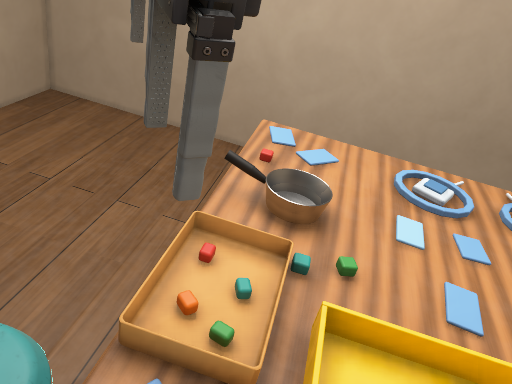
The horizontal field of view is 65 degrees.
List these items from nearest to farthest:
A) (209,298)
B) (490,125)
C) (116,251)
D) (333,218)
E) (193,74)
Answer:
1. (193,74)
2. (209,298)
3. (333,218)
4. (116,251)
5. (490,125)

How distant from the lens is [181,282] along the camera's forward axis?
60.5cm

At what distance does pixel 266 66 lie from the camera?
2.47 metres

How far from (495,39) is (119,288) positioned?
7.222 feet

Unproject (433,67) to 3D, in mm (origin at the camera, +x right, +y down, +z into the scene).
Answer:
(989, -694, 2258)

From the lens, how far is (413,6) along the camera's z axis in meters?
2.14

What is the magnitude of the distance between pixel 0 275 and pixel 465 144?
244.1 cm

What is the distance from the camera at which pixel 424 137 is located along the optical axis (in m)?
2.45

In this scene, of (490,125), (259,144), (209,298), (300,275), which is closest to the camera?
(209,298)

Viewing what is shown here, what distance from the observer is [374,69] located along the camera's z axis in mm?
2335

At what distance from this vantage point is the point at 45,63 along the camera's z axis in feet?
9.11

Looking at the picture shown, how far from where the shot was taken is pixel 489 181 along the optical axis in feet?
8.16

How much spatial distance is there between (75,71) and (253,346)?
2776 millimetres

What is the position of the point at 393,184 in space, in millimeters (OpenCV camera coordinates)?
(356, -19, 1049)

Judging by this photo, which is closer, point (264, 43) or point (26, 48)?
point (264, 43)

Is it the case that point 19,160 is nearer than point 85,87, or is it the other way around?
point 19,160

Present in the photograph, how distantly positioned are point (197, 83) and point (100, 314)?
4.550 ft

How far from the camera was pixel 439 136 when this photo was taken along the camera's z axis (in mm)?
2428

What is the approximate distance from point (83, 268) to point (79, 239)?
175 mm

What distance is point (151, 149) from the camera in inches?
97.08

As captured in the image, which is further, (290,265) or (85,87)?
(85,87)

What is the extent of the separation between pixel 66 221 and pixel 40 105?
1264 mm

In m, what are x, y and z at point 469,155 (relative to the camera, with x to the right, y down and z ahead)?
(1.286, -0.220, 2.440)
